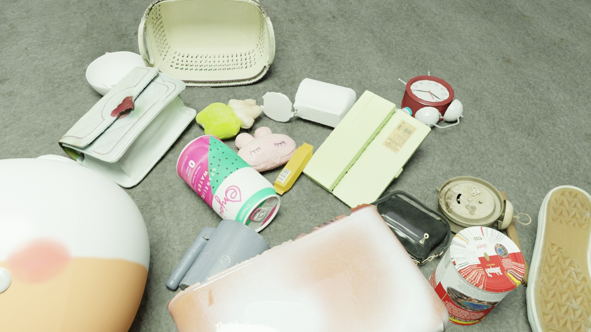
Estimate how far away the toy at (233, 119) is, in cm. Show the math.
Edge pixels: (203, 129), (256, 102)
True span across the view ≈ 11.0 cm
Span in the image = √((256 − 203)² + (129 − 102)²) = 59 px
Focal length ≈ 420 px
Depth = focal length × true span ÷ span in the image = 420 × 11.0 ÷ 59 = 78.3 cm
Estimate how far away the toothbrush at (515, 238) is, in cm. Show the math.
Edge pixels: (499, 190), (527, 280)
True span across the view ≈ 14.5 cm
Span in the image = √((527 − 499)² + (280 − 190)²) = 94 px
Depth = focal length × true span ÷ span in the image = 420 × 14.5 ÷ 94 = 64.8 cm
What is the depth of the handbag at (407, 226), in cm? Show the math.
Edge pixels: (393, 191), (441, 255)
True span across the view ≈ 12.0 cm
Span in the image = √((441 − 393)² + (255 − 191)²) = 80 px
Depth = focal length × true span ÷ span in the image = 420 × 12.0 ÷ 80 = 63.0 cm
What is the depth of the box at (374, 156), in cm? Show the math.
Edge pixels: (395, 104), (331, 192)
True span across the view ≈ 18.2 cm
Span in the image = √((395 − 331)² + (192 − 104)²) = 109 px
Depth = focal length × true span ÷ span in the image = 420 × 18.2 ÷ 109 = 70.1 cm
